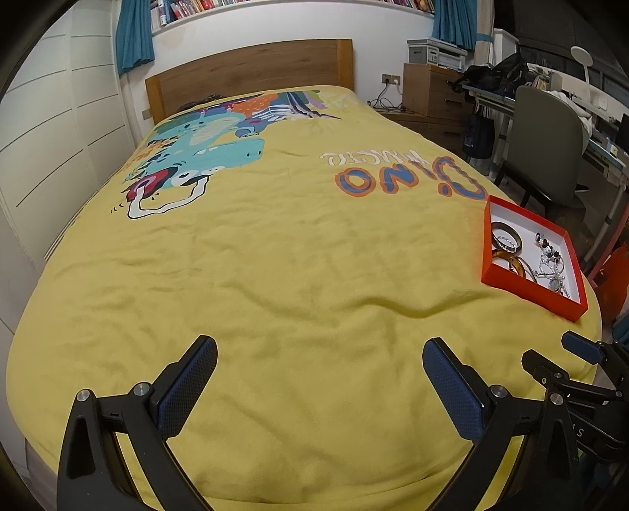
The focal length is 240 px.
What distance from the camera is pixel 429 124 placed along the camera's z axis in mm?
1424

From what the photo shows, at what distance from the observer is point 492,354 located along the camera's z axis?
0.20 m

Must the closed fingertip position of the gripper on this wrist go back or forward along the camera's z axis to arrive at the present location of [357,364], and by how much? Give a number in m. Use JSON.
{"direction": "forward", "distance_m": 0.084}

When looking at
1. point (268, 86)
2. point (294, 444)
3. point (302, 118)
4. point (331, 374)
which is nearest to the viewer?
point (294, 444)

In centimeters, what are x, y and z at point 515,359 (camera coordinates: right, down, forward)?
(22.5, 10.5, 19.6)

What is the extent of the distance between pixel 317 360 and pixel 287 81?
183.1cm

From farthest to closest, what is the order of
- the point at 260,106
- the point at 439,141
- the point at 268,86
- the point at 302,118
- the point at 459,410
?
the point at 439,141 → the point at 268,86 → the point at 260,106 → the point at 302,118 → the point at 459,410

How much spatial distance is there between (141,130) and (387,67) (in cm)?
205.2

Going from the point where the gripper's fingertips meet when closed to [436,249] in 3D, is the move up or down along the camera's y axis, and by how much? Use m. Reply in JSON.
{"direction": "up", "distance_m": 0.061}

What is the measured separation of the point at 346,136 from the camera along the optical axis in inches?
27.99

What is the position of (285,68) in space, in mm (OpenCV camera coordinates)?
(-242, -1417, 1272)

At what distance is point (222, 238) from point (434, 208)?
0.36m

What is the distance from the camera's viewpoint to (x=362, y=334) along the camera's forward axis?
0.778ft

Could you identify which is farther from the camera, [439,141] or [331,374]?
[439,141]

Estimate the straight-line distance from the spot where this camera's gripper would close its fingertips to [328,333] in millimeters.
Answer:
115

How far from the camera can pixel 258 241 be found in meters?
0.34

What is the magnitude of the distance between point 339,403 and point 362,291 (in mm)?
130

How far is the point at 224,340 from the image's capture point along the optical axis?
0.24 m

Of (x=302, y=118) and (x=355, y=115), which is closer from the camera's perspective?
(x=302, y=118)

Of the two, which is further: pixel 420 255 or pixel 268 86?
pixel 268 86

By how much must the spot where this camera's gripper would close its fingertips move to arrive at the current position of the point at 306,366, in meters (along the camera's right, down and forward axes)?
(-0.012, 0.059, 0.087)

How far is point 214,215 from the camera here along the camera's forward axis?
40.2 centimetres

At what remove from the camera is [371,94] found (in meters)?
1.54

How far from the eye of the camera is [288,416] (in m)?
0.18

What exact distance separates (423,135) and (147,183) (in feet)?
5.74

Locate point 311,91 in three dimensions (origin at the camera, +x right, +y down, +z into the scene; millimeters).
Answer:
(-49, -1059, 1171)

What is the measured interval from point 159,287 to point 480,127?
1924 mm
